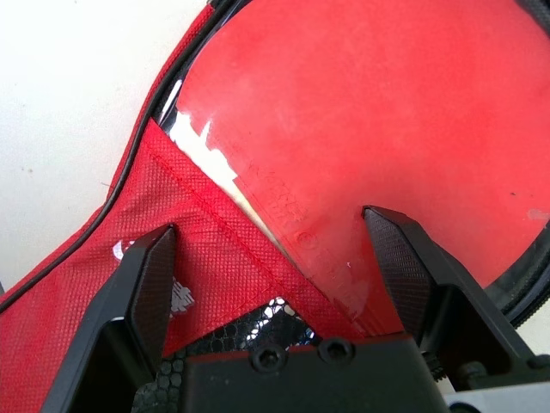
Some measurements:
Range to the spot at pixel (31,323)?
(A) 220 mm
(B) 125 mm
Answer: (B)
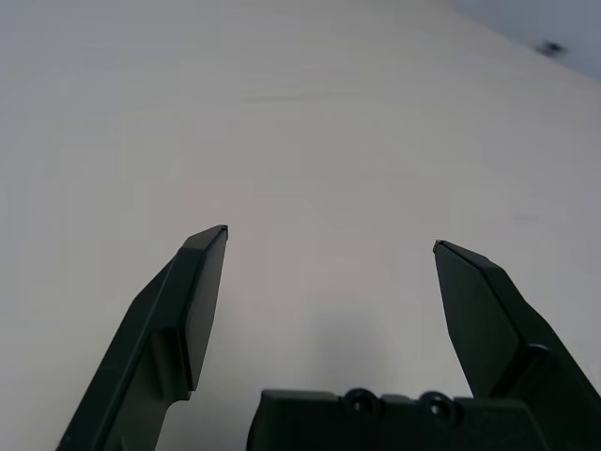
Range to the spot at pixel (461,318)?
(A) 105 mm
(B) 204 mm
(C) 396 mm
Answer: (A)
